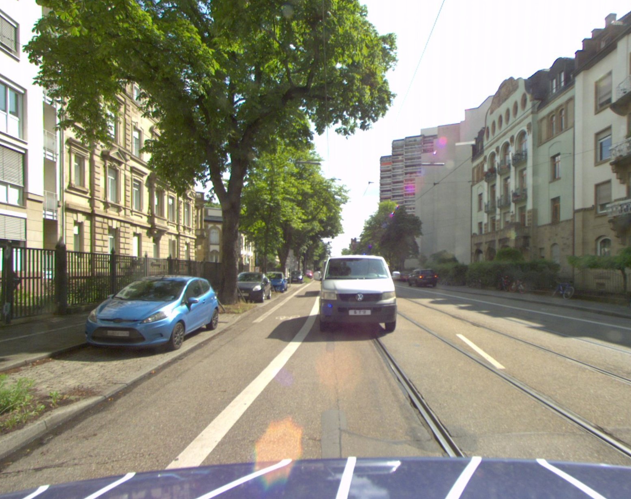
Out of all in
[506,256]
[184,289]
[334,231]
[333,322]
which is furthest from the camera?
[334,231]

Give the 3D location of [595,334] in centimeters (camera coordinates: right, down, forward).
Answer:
(734, 222, 879)

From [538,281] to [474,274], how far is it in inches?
207

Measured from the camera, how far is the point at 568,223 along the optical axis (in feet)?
85.9

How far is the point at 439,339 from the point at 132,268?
12.9 meters

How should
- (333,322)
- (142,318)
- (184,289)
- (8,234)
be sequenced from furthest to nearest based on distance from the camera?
(8,234) → (184,289) → (333,322) → (142,318)

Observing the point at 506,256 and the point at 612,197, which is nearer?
the point at 612,197

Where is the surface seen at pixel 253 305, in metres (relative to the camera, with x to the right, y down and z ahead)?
(-2.45, 2.37, 15.60)

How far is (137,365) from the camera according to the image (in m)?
7.09

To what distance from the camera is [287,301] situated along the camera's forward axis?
19.6m

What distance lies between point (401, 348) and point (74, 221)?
68.7 feet

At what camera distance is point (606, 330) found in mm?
9332

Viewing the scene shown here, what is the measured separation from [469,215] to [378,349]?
48.8 meters

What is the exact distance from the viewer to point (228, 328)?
442 inches

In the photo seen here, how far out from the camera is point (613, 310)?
13172 millimetres

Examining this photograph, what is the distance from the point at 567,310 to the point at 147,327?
1550 centimetres

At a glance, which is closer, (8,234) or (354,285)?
(354,285)

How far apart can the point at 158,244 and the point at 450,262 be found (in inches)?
1197

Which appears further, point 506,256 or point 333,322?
point 506,256

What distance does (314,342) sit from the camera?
836 centimetres

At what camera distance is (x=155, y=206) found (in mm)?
30535

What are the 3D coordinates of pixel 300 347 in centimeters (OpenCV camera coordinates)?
(-27, 213, 794)

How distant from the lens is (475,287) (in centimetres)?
2843
